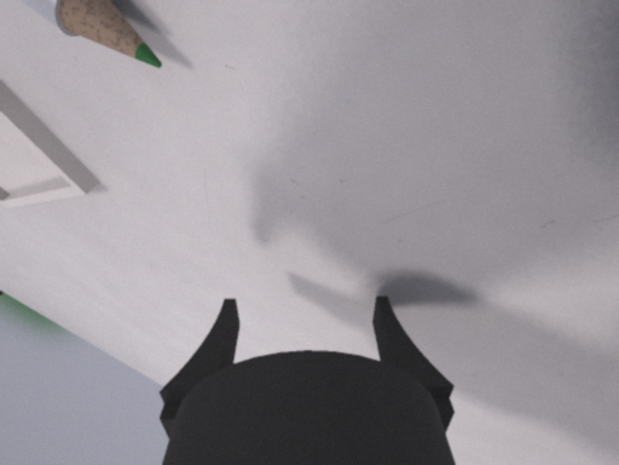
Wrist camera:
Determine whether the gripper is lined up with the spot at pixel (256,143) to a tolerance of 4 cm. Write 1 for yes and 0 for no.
0
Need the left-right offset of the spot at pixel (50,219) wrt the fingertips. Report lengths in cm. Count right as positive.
-20.5
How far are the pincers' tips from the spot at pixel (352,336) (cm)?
5.7
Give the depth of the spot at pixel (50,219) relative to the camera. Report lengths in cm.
28.1
